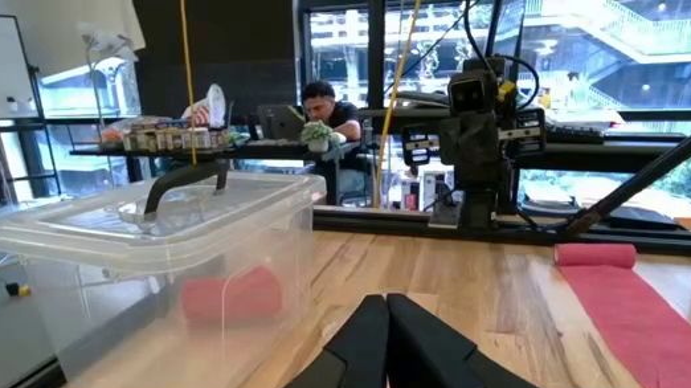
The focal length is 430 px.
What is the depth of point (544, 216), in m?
0.785
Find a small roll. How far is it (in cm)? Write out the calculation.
Location: (575, 253)
Edges: (555, 256), (636, 256)
Apparent span = 636 - 555 = 81 px
True span ~ 11.0 cm
Distance = focal length * true span / apparent span = 430 * 11.0 / 81 = 58.4 cm
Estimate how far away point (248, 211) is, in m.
0.336
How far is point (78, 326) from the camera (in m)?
0.354
